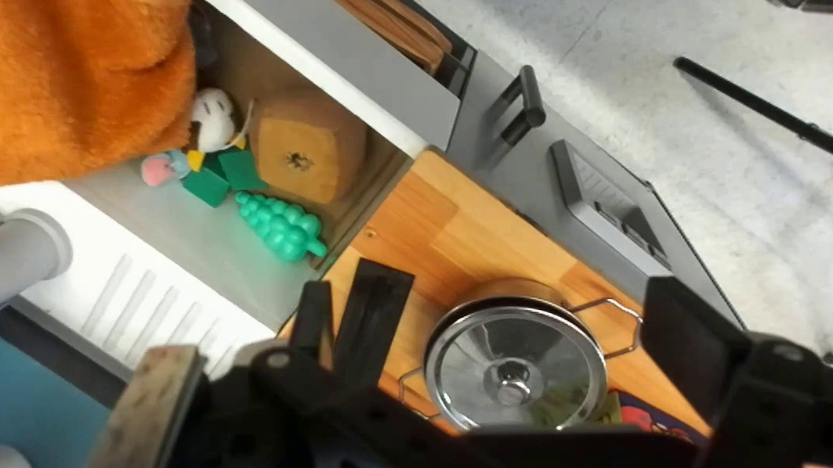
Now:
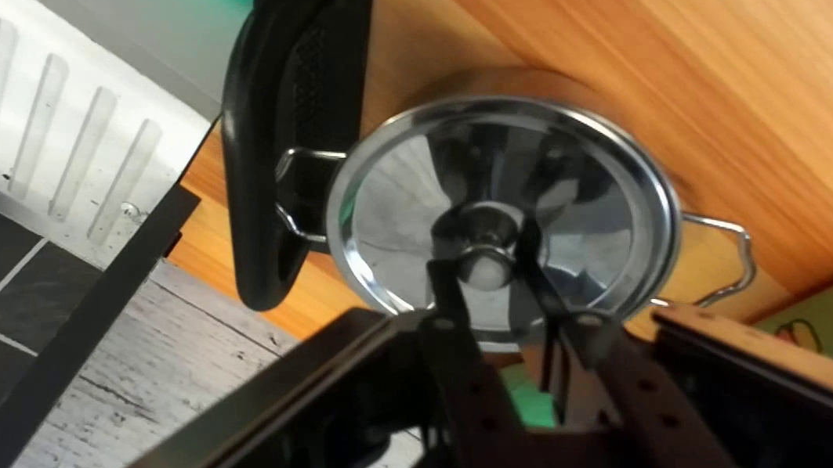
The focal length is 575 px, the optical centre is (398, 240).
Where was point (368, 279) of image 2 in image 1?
hidden
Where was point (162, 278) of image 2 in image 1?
hidden
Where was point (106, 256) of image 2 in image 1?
hidden
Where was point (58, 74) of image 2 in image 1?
[196, 311]
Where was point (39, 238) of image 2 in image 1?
hidden
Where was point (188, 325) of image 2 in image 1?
hidden
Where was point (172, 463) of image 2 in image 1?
on the gripper
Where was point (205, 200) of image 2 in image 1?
hidden
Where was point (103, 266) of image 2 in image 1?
hidden
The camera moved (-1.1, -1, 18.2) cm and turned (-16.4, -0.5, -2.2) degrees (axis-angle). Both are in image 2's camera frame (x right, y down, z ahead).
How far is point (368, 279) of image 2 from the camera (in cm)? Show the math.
In image 1: hidden, so can't triangulate
Depth by eye ≈ 19.7 cm
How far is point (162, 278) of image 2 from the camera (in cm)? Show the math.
In image 1: hidden, so can't triangulate
Depth by eye ≈ 25.4 cm
